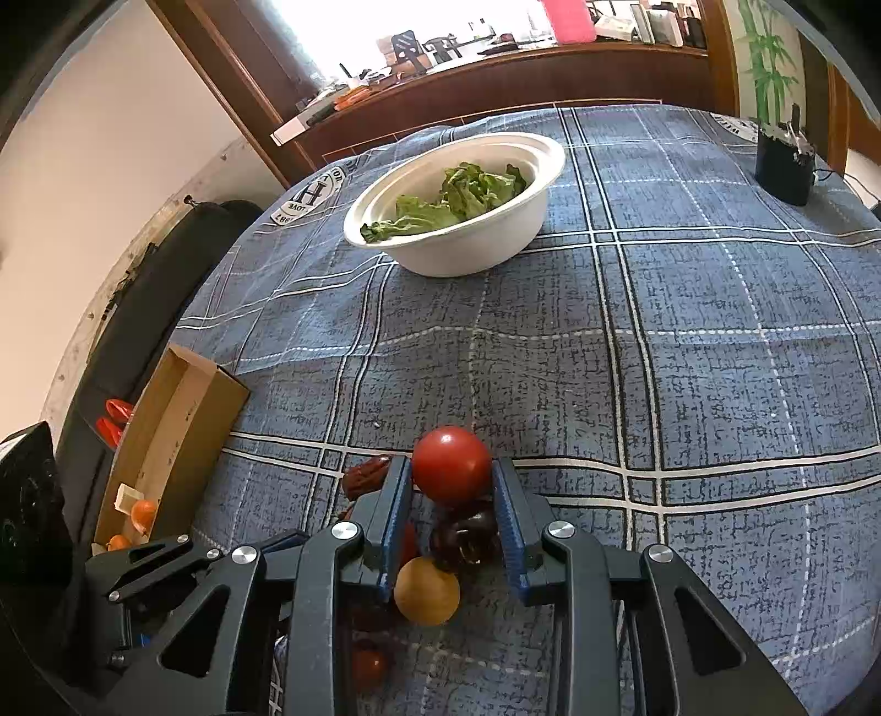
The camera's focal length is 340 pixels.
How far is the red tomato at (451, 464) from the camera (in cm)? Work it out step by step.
Actual span ≈ 2.9 cm
Endpoints: (451, 426), (451, 506)
Apparent span = 506 - 426 = 80 px
Distance = focal length · actual span / apparent span = 340 · 2.9 / 80 = 12.3 cm
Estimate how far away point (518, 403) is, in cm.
14.8
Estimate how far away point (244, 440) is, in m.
0.21
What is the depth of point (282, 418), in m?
0.21
